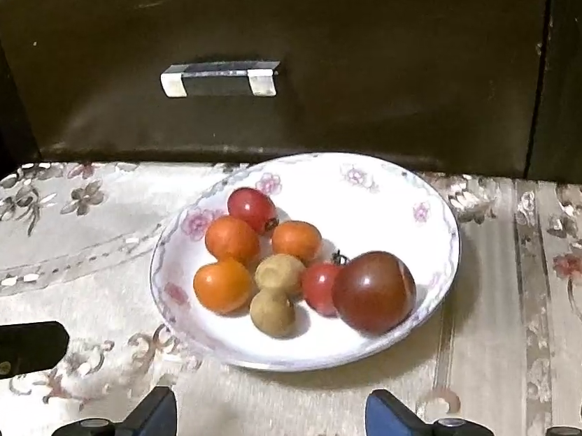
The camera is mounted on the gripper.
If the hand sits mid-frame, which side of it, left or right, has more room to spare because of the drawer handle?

right

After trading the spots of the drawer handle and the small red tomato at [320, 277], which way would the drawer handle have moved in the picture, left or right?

right

